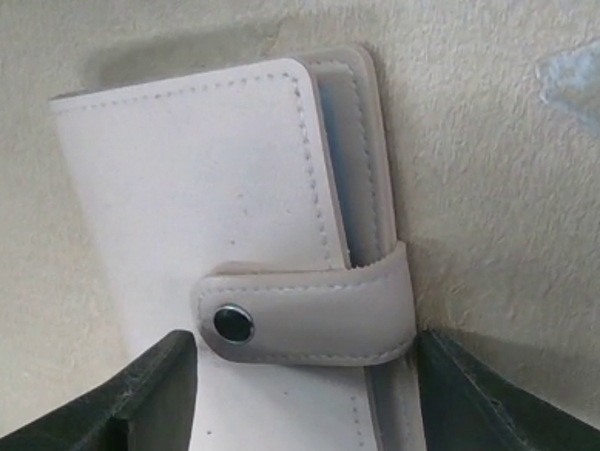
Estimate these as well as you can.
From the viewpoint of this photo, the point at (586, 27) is 115 mm away.
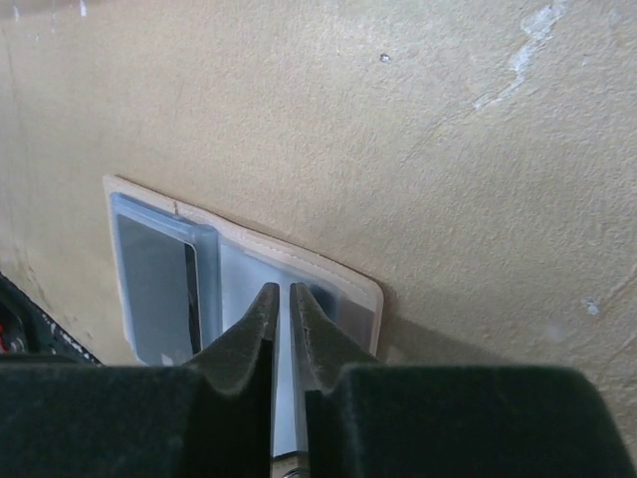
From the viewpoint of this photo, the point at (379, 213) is 131 mm away.
